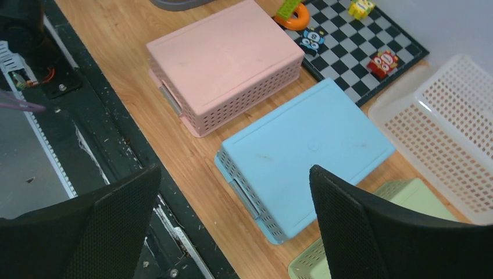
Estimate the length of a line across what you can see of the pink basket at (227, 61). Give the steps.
Physical size ≈ 28.7 cm
Edge pixels: (165, 96), (278, 26)
Size in pixels = √((278 − 165)² + (96 − 26)²) = 133 px
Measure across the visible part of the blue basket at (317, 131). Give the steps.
Physical size ≈ 28.4 cm
Edge pixels: (243, 202), (358, 108)
Size in pixels = √((358 − 243)² + (202 − 108)²) = 149 px
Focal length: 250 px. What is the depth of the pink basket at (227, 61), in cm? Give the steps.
Distance from the camera = focal length × physical size / size in pixels = 250 × 28.7 / 133 = 53.9 cm
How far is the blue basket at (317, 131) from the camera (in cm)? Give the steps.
Distance from the camera = focal length × physical size / size in pixels = 250 × 28.4 / 149 = 47.7 cm
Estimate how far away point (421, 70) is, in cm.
63.9
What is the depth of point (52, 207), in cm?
8.2
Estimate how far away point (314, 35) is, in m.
0.603
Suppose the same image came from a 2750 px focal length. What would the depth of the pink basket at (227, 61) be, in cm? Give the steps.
Distance from the camera = focal length × physical size / size in pixels = 2750 × 28.7 / 133 = 593.4 cm
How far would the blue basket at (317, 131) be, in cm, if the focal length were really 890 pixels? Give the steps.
Distance from the camera = focal length × physical size / size in pixels = 890 × 28.4 / 149 = 169.6 cm
